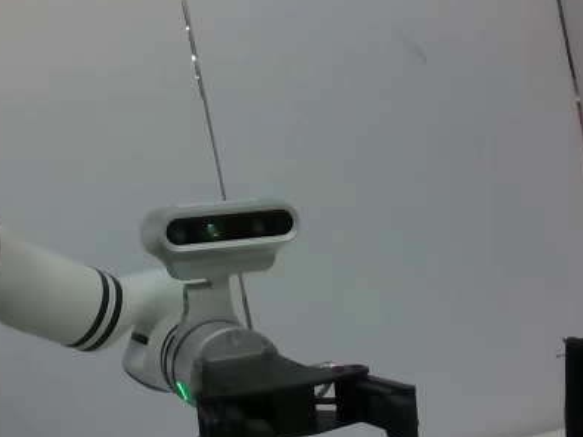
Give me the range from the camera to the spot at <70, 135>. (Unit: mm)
887
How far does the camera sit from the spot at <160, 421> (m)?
0.912
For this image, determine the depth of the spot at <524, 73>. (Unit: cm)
98.8
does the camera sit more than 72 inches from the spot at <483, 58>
No.
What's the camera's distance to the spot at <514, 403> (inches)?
38.6
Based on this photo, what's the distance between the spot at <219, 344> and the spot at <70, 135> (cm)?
42.4
